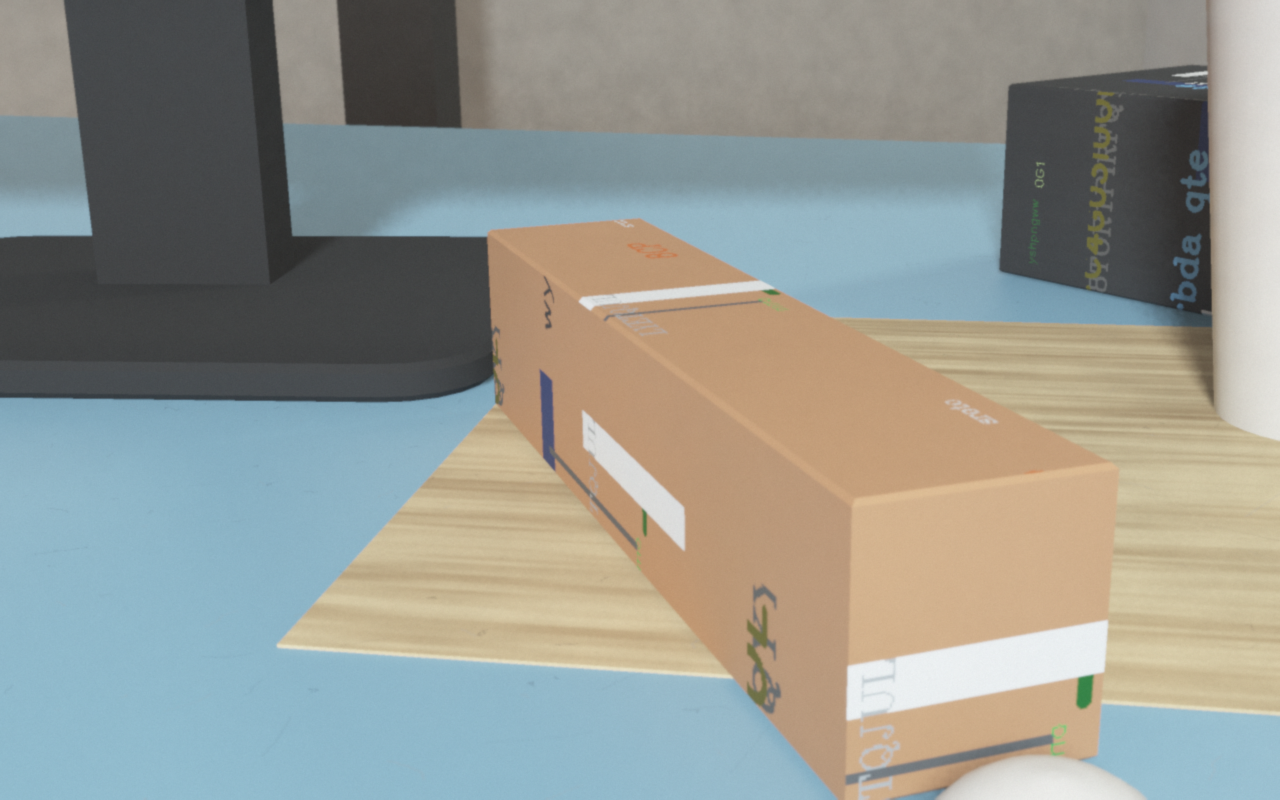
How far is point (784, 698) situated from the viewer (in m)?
0.224

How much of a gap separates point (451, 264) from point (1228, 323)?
24.6 centimetres

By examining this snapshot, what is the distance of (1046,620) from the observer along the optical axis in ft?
0.688

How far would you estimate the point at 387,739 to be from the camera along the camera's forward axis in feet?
0.754

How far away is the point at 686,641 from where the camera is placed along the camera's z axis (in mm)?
258

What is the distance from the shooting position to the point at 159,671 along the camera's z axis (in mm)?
252

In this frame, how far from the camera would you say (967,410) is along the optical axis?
0.230 meters

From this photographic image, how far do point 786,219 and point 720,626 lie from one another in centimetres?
39.5

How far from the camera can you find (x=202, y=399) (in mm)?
397

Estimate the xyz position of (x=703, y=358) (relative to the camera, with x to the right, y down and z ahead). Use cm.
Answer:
(1.1, -0.7, 26.0)

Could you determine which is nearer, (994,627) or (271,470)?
(994,627)

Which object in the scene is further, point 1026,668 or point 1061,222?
point 1061,222

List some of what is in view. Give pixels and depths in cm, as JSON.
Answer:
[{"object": "box", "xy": [815, 505], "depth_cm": 20.6}]

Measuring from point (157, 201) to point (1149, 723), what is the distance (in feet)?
1.142

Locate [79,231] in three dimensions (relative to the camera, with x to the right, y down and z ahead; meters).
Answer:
(-0.225, -0.068, 0.626)

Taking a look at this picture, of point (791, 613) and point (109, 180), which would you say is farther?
point (109, 180)

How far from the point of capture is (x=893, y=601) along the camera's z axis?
201mm

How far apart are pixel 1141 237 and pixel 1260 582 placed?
0.217 m
